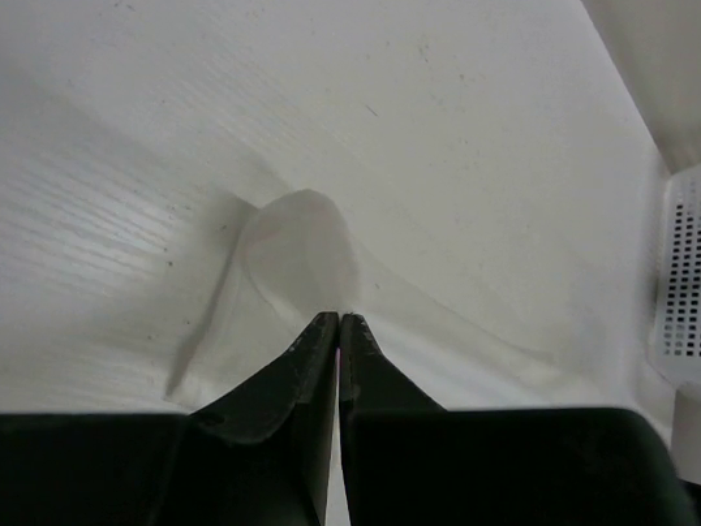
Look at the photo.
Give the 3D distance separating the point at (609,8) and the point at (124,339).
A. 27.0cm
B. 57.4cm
B.
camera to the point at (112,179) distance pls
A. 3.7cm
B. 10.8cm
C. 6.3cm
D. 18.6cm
D.
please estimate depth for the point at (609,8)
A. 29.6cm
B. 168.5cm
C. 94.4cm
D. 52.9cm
D.
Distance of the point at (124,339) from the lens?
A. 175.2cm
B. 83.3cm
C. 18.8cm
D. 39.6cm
C.
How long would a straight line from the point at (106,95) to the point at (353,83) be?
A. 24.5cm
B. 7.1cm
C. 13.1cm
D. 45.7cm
C.
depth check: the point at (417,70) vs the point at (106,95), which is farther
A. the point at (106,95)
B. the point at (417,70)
B.
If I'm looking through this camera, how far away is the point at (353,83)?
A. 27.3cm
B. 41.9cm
A.
